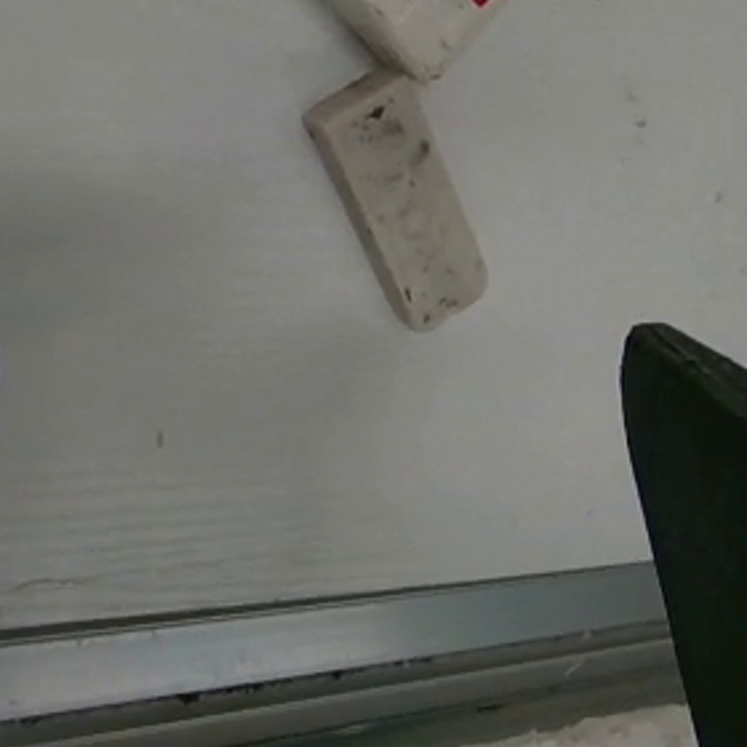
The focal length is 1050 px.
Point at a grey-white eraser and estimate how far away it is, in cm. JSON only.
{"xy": [369, 129], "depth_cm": 20.2}
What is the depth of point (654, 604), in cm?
31.3
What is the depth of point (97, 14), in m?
0.182
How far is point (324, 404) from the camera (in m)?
0.227
